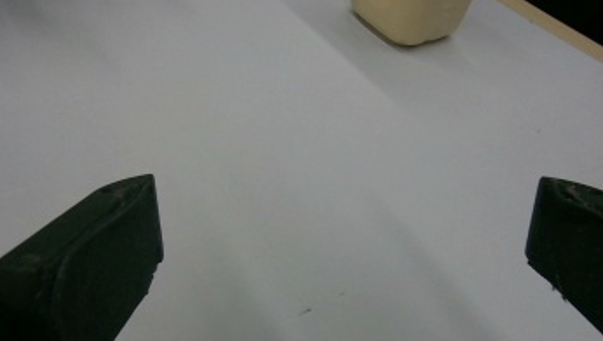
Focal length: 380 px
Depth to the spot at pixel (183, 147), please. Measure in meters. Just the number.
0.217
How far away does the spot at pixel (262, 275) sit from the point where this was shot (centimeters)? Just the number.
17.6
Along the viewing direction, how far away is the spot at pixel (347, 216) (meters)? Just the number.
0.202
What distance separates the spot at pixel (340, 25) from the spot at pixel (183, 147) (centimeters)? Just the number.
18.8
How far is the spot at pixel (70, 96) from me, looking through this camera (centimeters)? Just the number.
22.9
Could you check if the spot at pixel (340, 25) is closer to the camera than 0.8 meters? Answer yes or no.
Yes.
